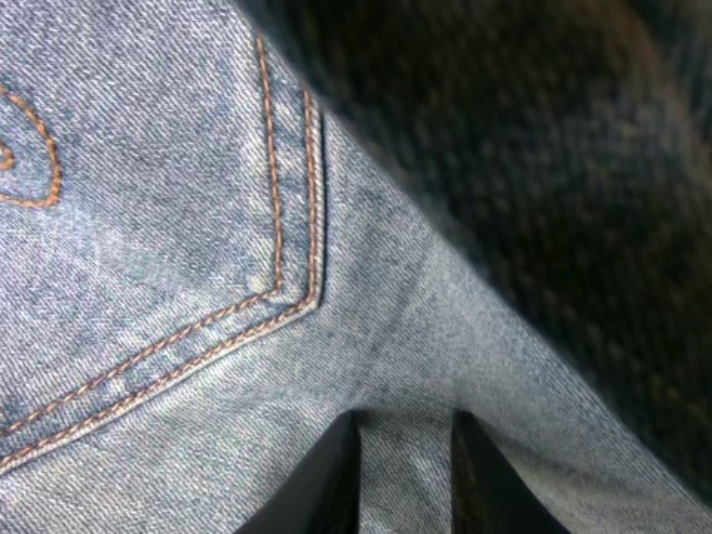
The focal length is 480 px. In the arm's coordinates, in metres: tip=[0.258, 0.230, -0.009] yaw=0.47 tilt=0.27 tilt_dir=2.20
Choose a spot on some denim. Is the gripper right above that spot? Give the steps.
Denim: at (137, 74)
Spot straight below the gripper: (408, 415)
Offset right in the image ≈ -0.052 m
Offset up in the image ≈ 0.070 m
Image right, in the arm's axes = (cos(yaw), sin(yaw)) = (cos(0.47), sin(0.47)) = (0.892, 0.453)
Image up, in the arm's axes = (-sin(yaw), cos(yaw)) = (-0.453, 0.892)
Move = offset right · image right + offset up · image up = -0.052 · (0.892, 0.453) + 0.070 · (-0.453, 0.892) = (-0.078, 0.039) m
Target = tip + move = (0.258, 0.230) + (-0.078, 0.039) = (0.180, 0.269) m
Distance to move = √((-0.078)² + 0.039²) = 0.087 m
Lined up (within 0.02 m)? 0.087 ≥ 0.02, so no
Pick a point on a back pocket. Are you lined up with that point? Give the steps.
Back pocket: at (131, 184)
Spot straight below the gripper: (408, 415)
Offset right in the image ≈ -0.056 m
Offset up in the image ≈ 0.050 m
Image right, in the arm's axes = (cos(yaw), sin(yaw)) = (cos(0.47), sin(0.47)) = (0.892, 0.453)
Image up, in the arm's axes = (-sin(yaw), cos(yaw)) = (-0.453, 0.892)
Move = offset right · image right + offset up · image up = -0.056 · (0.892, 0.453) + 0.050 · (-0.453, 0.892) = (-0.073, 0.019) m
Target = tip + move = (0.258, 0.230) + (-0.073, 0.019) = (0.185, 0.249) m
Distance to move = √((-0.073)² + 0.019²) = 0.075 m
Lined up (within 0.02 m)? 0.075 ≥ 0.02, so no
